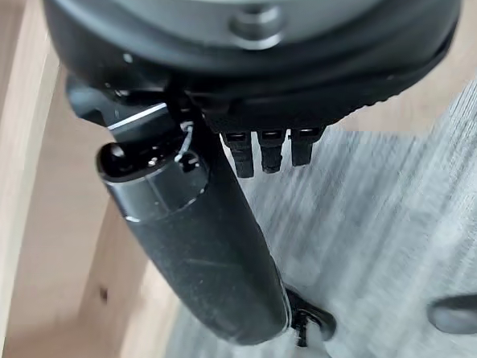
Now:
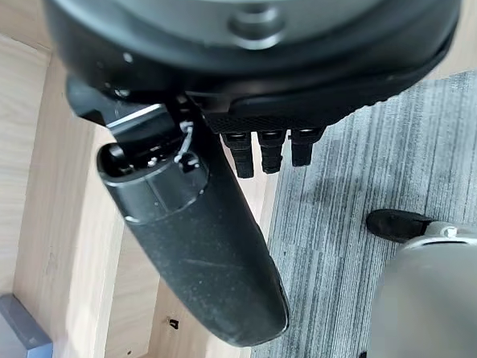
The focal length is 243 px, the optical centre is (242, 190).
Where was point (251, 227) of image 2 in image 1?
on the gripper
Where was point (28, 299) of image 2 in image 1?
out of view
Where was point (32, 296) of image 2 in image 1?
out of view
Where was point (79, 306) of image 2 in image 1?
out of view
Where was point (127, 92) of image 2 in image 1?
on the gripper
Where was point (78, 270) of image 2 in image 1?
out of view
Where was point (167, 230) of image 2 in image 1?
on the gripper
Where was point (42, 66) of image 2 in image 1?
out of view
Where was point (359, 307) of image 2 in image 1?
hidden
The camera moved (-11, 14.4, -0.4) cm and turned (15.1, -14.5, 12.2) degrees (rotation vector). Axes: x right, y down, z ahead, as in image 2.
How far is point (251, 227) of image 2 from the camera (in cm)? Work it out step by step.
Same point in image 1: it moves with the camera, so can't triangulate
Depth ≈ 8.6 cm
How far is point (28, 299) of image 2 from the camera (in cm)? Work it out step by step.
Same point in image 1: out of view, so can't triangulate
Depth ≈ 45.7 cm
